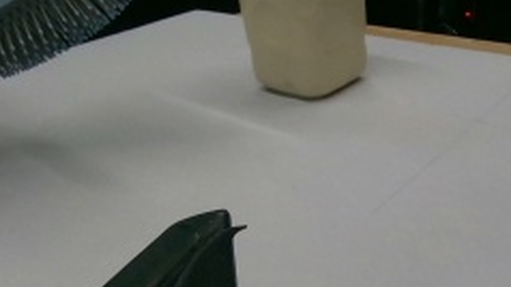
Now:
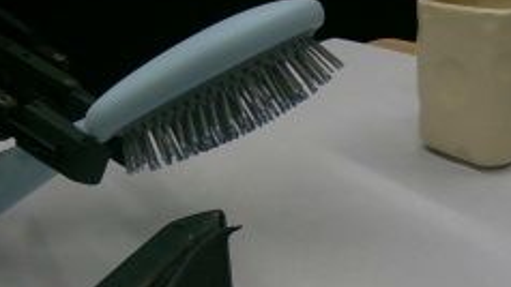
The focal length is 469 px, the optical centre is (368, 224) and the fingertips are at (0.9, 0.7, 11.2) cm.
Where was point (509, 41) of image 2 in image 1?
out of view
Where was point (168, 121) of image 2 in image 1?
out of view
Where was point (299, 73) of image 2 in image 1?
out of view
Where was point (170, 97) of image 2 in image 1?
out of view
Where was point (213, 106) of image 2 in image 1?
[25, 24]
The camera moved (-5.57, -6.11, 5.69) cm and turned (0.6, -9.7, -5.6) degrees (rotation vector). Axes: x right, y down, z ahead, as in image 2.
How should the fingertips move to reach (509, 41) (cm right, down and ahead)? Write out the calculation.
In image 1: out of view, so can't triangulate
Depth by eye ≈ 27.4 cm
Right of the camera = (x - centre x) * depth / focal length = (509 - 368) * 27.4 / 469 = 8.2 cm
Down from the camera = (y - centre y) * depth / focal length = (41 - 224) * 27.4 / 469 = -10.7 cm
From the fingertips = (right, down, depth) - fingertips = (8.2, -10.7, 27.4) - (0.9, 0.7, 11.2) = (7.3, -11.4, 16.2) cm
Between the fingers? no
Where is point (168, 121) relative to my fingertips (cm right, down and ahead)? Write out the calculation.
In image 1: out of view, so can't triangulate
Depth by eye ≈ 20.4 cm
Right of the camera = (x - centre x) * depth / focal length = (168 - 368) * 20.4 / 469 = -8.7 cm
Down from the camera = (y - centre y) * depth / focal length = (121 - 224) * 20.4 / 469 = -4.5 cm
From the fingertips = (right, down, depth) - fingertips = (-8.7, -4.5, 20.4) - (0.9, 0.7, 11.2) = (-9.6, -5.2, 9.2) cm
Between the fingers? no
